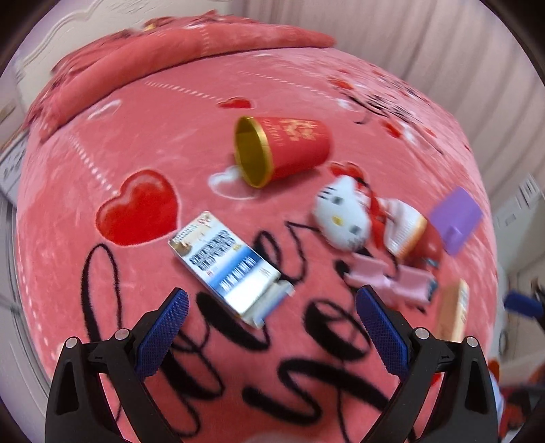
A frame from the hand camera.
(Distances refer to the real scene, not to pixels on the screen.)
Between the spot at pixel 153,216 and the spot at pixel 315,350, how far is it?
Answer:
17.1 cm.
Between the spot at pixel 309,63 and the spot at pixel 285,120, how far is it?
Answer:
64.8 cm.
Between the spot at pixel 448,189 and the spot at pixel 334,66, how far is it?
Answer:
68.6 cm.
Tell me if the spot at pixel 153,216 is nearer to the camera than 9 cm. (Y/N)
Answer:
N.
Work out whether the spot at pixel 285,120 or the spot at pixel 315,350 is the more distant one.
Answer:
The spot at pixel 285,120.
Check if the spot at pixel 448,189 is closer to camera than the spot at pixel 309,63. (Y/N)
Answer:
Y.
